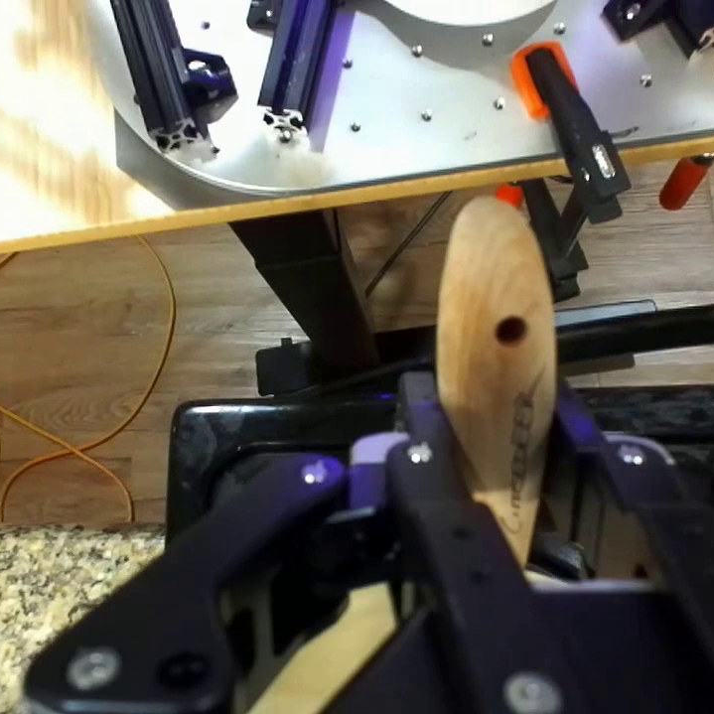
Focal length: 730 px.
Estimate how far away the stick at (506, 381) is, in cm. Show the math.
Actual size ≈ 2.4 cm
Opposite edges: (436, 381), (556, 381)
Size in pixels = 556 − 436 = 120 px
Distance = focal length × actual size / size in pixels = 730 × 2.4 / 120 = 14.6 cm
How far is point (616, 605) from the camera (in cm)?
9.4
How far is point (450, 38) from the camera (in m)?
0.41
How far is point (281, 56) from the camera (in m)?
0.39
